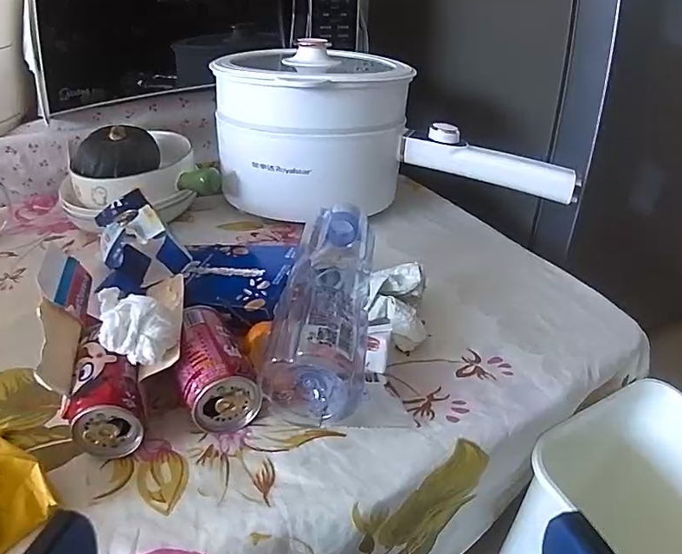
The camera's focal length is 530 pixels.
The estimated depth of the plastic bottle at (x=324, y=320) from the camera is 12.1in.
In this image, the depth of the spot at pixel (x=490, y=440) is roughly 13.7in.
Of the spot at pixel (x=609, y=163) and the spot at pixel (x=88, y=513), the more distant from the viewpoint is the spot at pixel (x=609, y=163).
